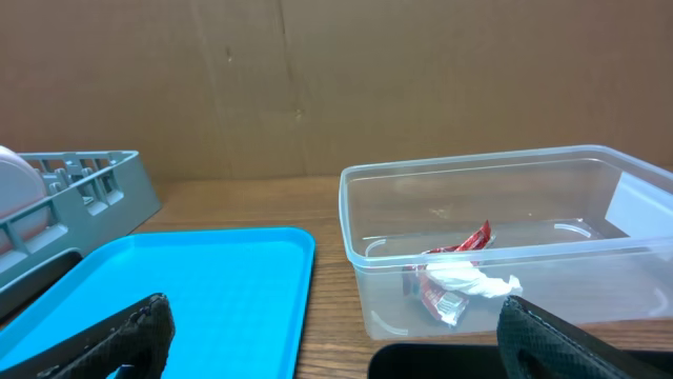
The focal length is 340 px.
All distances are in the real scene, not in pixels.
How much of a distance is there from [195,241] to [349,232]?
0.923 feet

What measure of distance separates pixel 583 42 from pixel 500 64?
0.381 ft

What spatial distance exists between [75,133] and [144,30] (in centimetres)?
28.4

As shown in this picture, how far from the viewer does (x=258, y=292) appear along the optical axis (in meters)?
0.378

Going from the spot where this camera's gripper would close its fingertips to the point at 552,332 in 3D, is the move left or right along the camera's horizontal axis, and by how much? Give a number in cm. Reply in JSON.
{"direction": "right", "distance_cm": 4.7}

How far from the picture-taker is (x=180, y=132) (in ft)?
2.155

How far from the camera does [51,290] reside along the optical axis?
0.392 metres

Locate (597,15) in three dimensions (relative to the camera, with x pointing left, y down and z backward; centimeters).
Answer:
(-37.8, -24.7, -48.4)

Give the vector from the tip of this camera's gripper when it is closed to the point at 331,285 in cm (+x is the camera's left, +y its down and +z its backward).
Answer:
(0.2, 7.4, -28.7)

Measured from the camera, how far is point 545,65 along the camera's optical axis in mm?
520

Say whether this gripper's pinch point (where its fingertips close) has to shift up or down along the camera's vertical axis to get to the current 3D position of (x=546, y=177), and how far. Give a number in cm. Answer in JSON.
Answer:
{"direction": "up", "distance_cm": 4.8}

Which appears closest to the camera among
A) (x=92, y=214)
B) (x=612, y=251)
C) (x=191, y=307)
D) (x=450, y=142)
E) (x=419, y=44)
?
(x=612, y=251)

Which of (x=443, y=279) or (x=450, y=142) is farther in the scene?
(x=450, y=142)

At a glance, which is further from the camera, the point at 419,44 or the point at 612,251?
the point at 419,44

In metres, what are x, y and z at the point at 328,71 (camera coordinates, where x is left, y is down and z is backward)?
(0.008, -0.195, -0.568)

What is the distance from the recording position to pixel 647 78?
1.676 feet

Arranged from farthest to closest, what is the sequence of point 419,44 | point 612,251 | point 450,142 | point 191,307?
1. point 450,142
2. point 419,44
3. point 191,307
4. point 612,251

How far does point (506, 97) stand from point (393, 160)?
21.0cm

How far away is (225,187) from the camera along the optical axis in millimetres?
653

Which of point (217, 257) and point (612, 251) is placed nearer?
point (612, 251)

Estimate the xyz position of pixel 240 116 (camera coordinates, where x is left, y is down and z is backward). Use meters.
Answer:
(0.171, -0.132, -0.626)

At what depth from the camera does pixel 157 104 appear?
638 mm

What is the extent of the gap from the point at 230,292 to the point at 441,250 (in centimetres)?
25.1

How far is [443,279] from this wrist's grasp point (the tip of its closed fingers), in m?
0.193

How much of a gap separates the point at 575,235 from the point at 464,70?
0.947ft

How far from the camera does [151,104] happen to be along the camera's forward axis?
63.9cm

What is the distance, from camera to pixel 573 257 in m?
0.251
